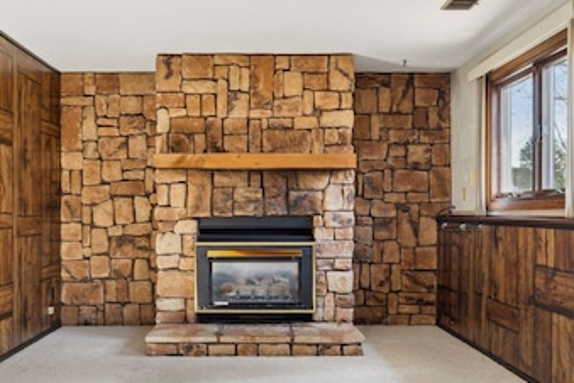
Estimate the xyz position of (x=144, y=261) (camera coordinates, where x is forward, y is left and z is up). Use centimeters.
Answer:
(529, 130, -65)

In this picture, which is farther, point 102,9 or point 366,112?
point 366,112

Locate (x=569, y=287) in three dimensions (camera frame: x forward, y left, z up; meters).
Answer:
(3.12, -1.46, -0.50)

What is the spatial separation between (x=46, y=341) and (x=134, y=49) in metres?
2.40

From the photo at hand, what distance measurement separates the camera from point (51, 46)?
4.45m

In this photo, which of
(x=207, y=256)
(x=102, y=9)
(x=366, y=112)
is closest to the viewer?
(x=102, y=9)

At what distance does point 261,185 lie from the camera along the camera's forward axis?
4.68 metres

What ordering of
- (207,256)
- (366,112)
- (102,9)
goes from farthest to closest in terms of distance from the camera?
(366,112) → (207,256) → (102,9)

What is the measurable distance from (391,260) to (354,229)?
1.44ft

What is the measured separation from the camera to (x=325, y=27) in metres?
4.05

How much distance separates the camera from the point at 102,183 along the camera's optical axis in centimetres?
527

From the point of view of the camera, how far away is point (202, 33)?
163 inches

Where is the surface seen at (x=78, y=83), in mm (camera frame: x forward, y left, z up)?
(5283, 1886, 966)

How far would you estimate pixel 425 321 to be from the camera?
17.6ft

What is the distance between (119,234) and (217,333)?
1.59 metres

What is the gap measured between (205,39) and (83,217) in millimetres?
2064

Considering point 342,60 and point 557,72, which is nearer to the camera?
point 557,72

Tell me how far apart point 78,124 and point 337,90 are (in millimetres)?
2360

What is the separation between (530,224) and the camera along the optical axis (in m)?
3.57

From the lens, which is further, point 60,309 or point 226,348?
point 60,309

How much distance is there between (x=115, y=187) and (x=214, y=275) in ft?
4.63

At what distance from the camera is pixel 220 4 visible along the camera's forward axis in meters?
3.56

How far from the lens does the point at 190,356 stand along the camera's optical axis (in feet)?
13.5
